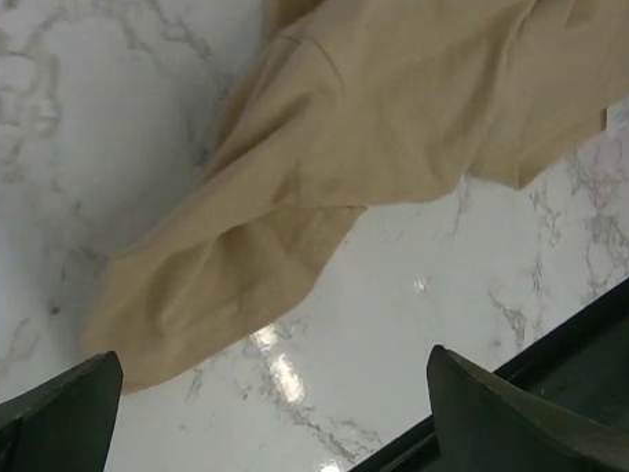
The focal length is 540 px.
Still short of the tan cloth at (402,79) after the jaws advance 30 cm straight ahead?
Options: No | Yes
No
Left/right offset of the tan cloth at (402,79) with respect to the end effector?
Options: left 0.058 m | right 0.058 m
right 0.058 m
